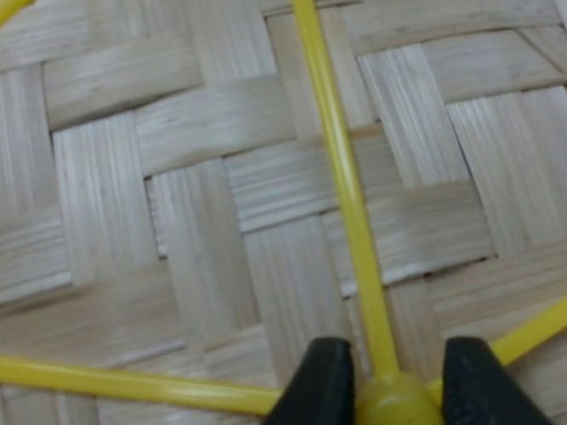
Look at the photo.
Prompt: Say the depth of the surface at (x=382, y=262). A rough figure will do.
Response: about 11 cm

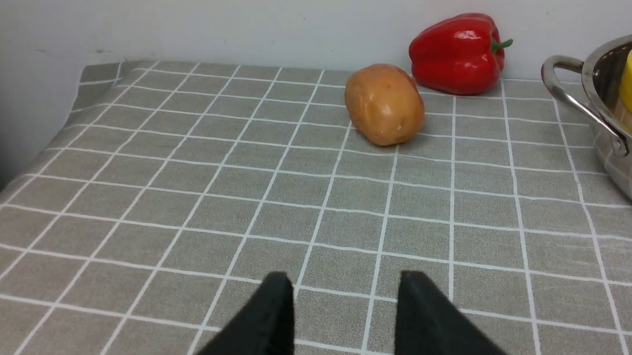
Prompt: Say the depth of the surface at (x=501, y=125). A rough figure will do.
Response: about 44 cm

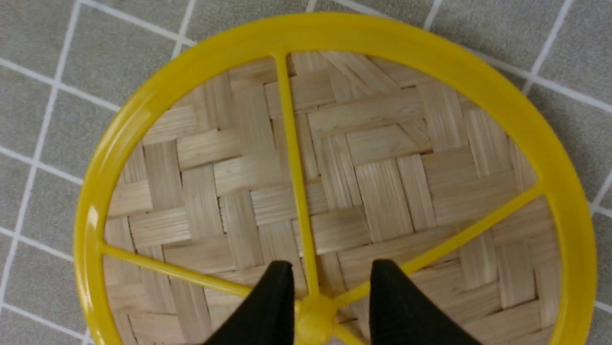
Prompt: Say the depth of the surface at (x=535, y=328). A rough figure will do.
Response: about 17 cm

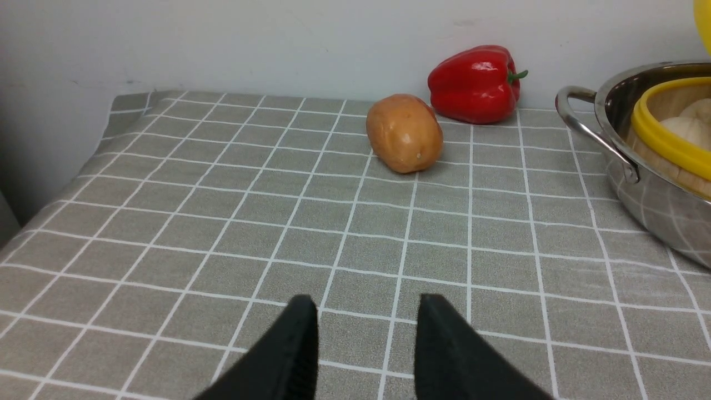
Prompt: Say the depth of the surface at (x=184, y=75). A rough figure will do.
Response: about 54 cm

